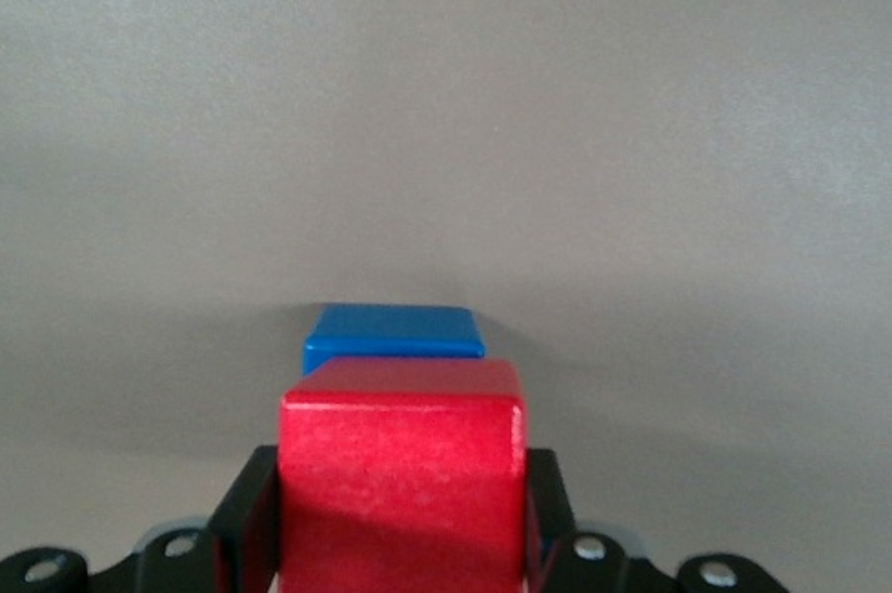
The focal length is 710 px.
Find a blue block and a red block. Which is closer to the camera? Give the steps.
Blue block: at (348, 330), depth ~ 20.1 cm
Red block: at (401, 452), depth ~ 14.1 cm
Depths: 14.1 < 20.1
Closer: red block
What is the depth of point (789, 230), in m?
0.242
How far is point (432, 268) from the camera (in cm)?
23.6
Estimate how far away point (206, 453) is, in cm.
23.8
